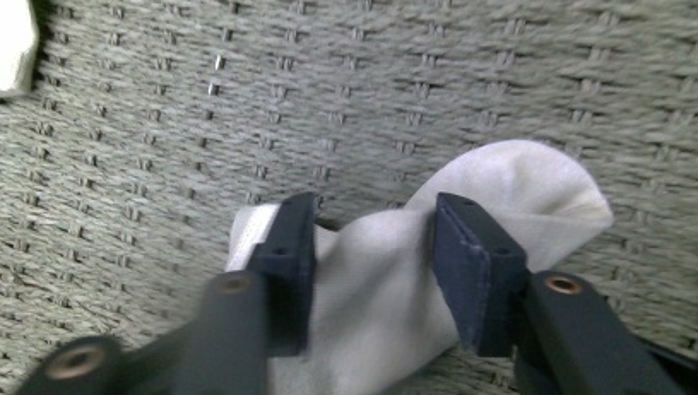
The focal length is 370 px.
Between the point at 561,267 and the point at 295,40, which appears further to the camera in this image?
the point at 295,40

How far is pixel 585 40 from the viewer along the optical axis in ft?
0.39

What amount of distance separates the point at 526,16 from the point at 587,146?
0.05 metres

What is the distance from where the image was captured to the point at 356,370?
117 millimetres

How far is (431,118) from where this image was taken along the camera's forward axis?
0.13 m

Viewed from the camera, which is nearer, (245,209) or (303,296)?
(303,296)

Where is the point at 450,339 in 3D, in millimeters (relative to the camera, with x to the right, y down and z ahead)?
(29, 40, 105)

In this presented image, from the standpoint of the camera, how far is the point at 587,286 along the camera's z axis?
2.64 inches

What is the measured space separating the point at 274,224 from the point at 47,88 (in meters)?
0.14

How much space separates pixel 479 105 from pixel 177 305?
0.449 ft

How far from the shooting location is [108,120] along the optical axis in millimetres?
151

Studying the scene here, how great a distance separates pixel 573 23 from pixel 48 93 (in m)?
0.20

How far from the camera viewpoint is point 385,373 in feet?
0.37

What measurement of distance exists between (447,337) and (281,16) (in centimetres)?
12.4

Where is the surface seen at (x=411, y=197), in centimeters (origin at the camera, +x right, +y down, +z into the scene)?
(2.2, 0.0, 13.0)

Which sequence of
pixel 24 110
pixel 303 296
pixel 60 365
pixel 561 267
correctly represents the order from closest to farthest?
pixel 60 365, pixel 303 296, pixel 561 267, pixel 24 110

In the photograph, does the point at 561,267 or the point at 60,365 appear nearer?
the point at 60,365

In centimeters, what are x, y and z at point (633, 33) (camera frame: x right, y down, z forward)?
(8.9, -5.1, 11.7)

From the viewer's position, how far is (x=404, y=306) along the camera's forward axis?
0.345ft

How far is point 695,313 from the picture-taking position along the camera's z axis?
0.378ft

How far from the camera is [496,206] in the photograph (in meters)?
0.10

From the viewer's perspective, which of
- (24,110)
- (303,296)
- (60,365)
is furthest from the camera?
(24,110)

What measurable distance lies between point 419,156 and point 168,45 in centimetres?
10.8
